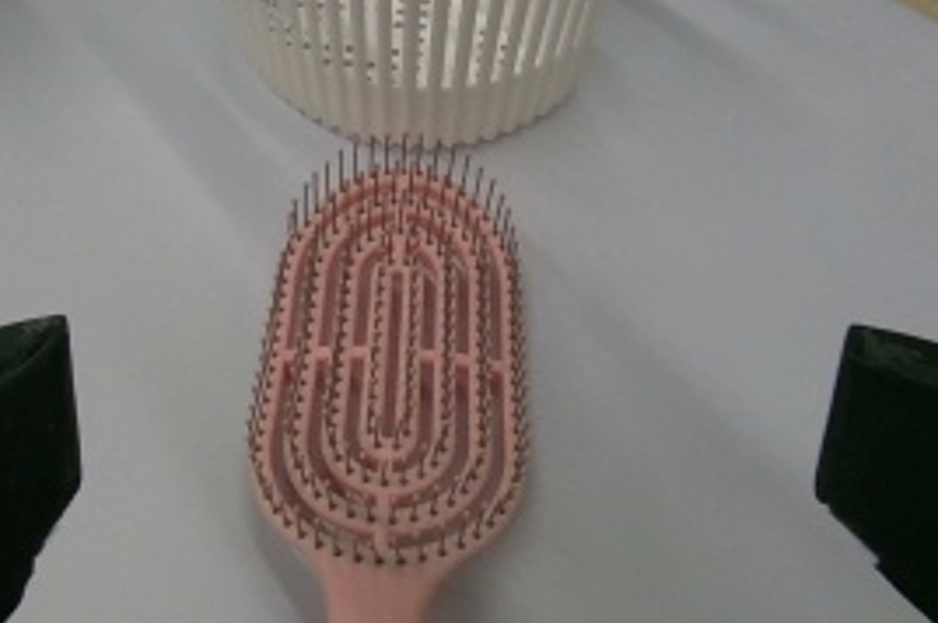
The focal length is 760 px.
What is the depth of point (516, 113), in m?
0.258
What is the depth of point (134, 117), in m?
0.279
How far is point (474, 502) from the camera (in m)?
0.183
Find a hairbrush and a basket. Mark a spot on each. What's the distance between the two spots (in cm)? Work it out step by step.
Hairbrush: pixel (393, 372), depth ≈ 20.4 cm
Basket: pixel (418, 5), depth ≈ 21.2 cm
Offset in the image plane ≈ 10.2 cm
Depth offset = 21.2 − 20.4 = 0.8 cm
Straight-line distance = √(offset in the image plane² + depth offset²) = √(10.2² + 0.8²) = 10.2 cm
